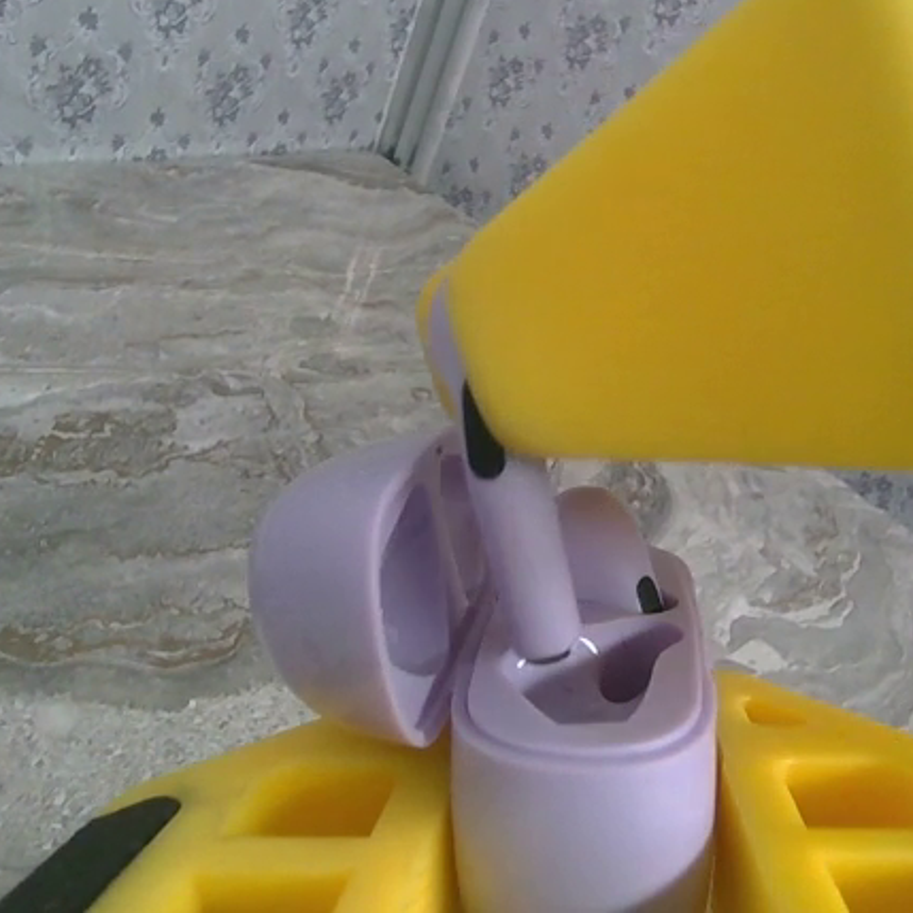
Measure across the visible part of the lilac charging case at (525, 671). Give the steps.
Actual span ≈ 3.3 cm
Edges: (279, 671), (707, 671)
Span in pixels = 707 − 279 = 428 px
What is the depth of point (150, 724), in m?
0.274
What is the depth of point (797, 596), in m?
0.482
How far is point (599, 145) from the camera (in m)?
0.052
